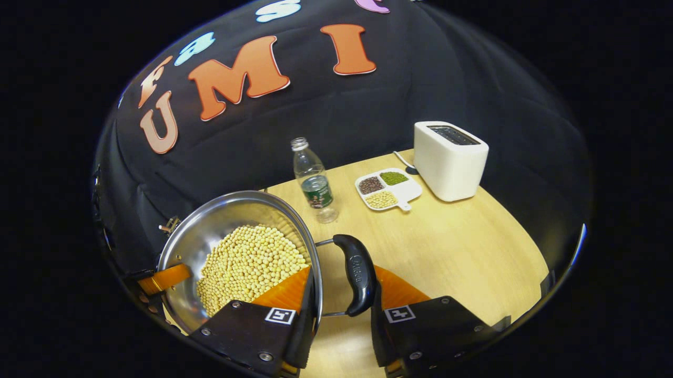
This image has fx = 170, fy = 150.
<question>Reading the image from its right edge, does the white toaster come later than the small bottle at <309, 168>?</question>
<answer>no</answer>
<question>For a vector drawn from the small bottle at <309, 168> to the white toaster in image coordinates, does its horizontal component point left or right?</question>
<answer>right</answer>
